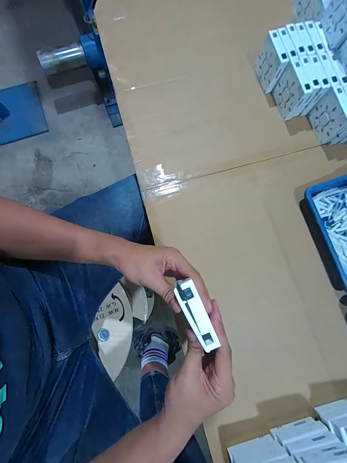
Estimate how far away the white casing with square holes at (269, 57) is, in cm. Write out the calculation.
Edge pixels: (276, 29), (264, 94)
Physical size: about 15.4 cm
Apparent size = sqrt((276 - 264)^2 + (94 - 29)^2) = 66 px
Focal length: about 220 px
Distance = focal length * physical size / apparent size = 220 * 15.4 / 66 = 51.3 cm
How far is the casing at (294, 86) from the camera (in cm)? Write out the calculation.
Edge pixels: (305, 68), (280, 114)
Physical size: about 12.2 cm
Apparent size = sqrt((305 - 280)^2 + (114 - 68)^2) = 52 px
Distance = focal length * physical size / apparent size = 220 * 12.2 / 52 = 51.6 cm
